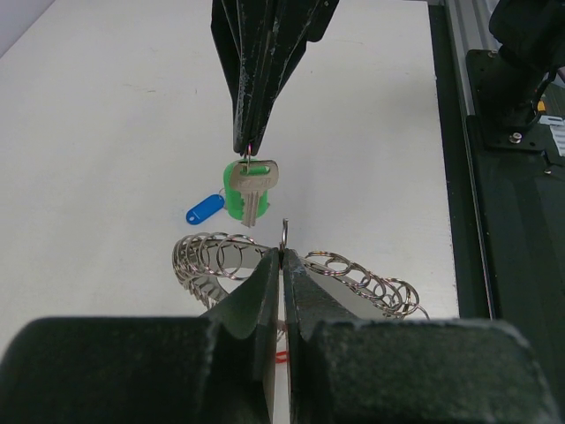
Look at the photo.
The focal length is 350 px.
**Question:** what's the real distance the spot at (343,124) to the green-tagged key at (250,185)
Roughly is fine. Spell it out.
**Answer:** Thirty-two centimetres

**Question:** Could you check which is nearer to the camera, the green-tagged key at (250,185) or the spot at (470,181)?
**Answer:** The green-tagged key at (250,185)

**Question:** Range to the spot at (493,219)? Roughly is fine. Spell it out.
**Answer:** Thirty-eight centimetres

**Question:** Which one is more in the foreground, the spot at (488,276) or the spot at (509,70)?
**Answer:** The spot at (488,276)

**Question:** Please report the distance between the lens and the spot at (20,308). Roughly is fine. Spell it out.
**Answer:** Thirty-four centimetres

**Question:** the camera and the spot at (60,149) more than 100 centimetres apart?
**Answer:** No

